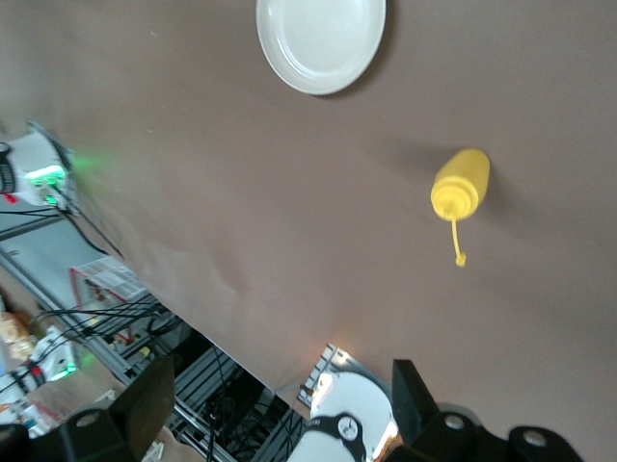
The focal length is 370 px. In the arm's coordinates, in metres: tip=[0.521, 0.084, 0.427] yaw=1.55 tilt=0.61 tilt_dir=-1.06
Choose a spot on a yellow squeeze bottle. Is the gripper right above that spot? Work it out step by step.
Yellow squeeze bottle: at (461, 182)
Going straight down, the gripper lands at: (438, 194)
Offset right in the image: about 0.020 m
Offset up in the image: about 0.014 m
Image right, in the arm's axes = (cos(yaw), sin(yaw)) = (cos(1.55), sin(1.55)) = (0.021, 1.000)
Image up, in the arm's axes = (-sin(yaw), cos(yaw)) = (-1.000, 0.021)
Move = offset right * image right + offset up * image up = 0.020 * (0.021, 1.000) + 0.014 * (-1.000, 0.021) = (-0.014, 0.020) m
New position = tip + move = (0.521, 0.084) + (-0.014, 0.020) = (0.507, 0.104) m
Length of the move = sqrt((-0.014)^2 + 0.020^2) = 0.024 m
Lined up (within 0.02 m)? 0.024 >= 0.02, so no
